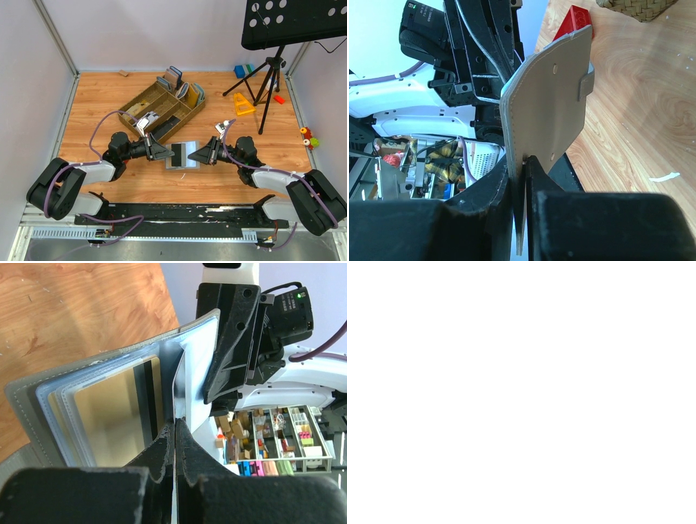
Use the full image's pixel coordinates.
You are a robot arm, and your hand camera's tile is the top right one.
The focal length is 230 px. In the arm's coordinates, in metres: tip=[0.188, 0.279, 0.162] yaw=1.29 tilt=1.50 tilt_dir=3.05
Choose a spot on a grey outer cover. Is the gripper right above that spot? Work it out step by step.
Grey outer cover: pixel (547, 103)
Where the gripper would land: (688, 178)
Offset right in the picture ≈ 0.023 m, after correcting for the viewing angle (in raw pixels, the point is left of the landing spot)
Offset up in the picture ≈ 0.029 m
Picture right, in the arm's axes = (cos(yaw), sin(yaw)) = (cos(1.29), sin(1.29)) = (0.277, 0.961)
Picture up, in the arm's axes = (-sin(yaw), cos(yaw)) = (-0.961, 0.277)
Move = offset right × picture right + offset up × picture up = 0.023 × (0.277, 0.961) + 0.029 × (-0.961, 0.277) = (-0.021, 0.030) m
Target = tip + move = (0.188, 0.279) + (-0.021, 0.030) = (0.167, 0.309) m
Distance to move = √((-0.021)² + 0.030²) = 0.037 m
Lined up (within 0.02 m)? 0.037 ≥ 0.02, so no
